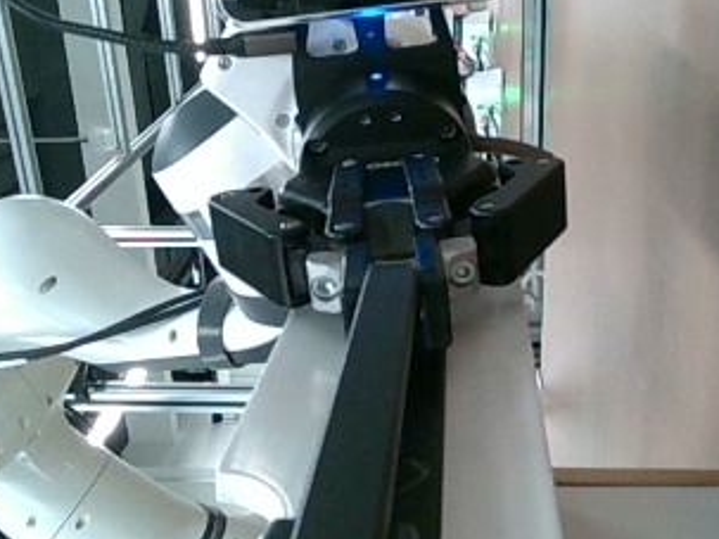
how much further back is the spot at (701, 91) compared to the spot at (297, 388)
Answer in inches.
10.2in.
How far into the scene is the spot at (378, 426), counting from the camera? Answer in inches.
6.8in.
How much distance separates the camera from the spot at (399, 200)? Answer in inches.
11.2in.
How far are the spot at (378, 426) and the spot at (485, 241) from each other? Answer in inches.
4.8in.
